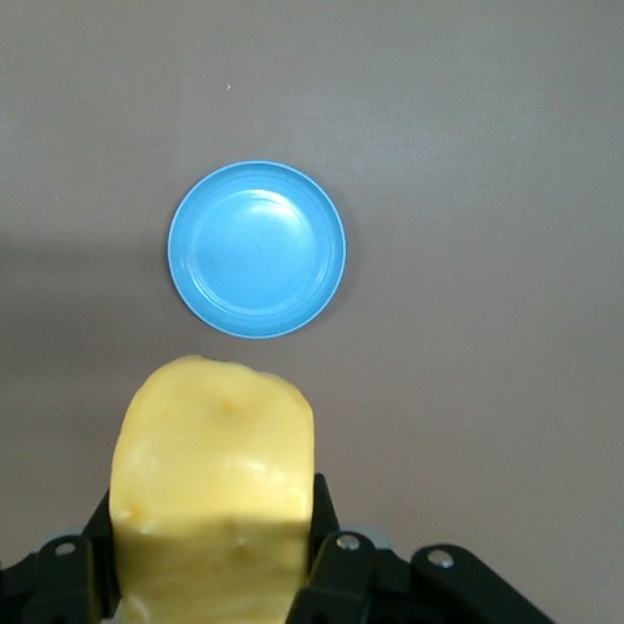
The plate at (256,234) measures 197 mm across.
